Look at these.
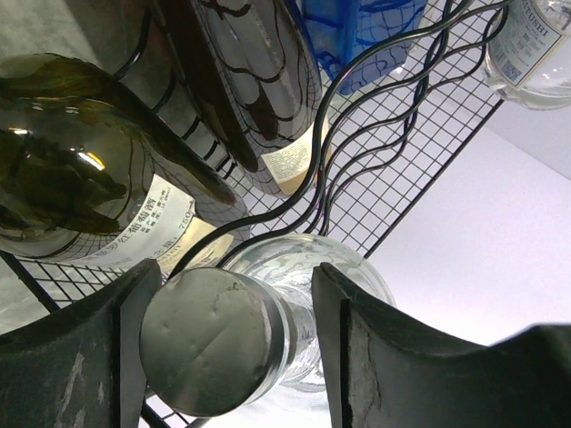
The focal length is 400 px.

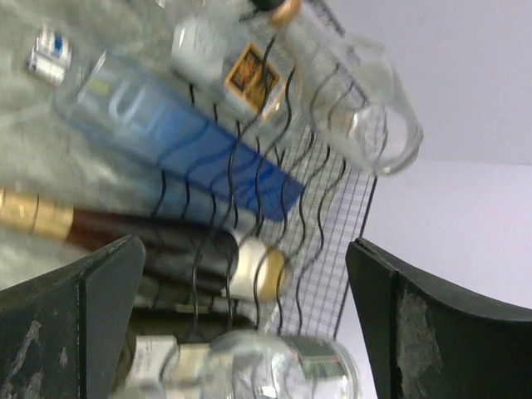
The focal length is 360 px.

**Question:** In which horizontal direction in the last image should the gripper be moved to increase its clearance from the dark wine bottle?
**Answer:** right

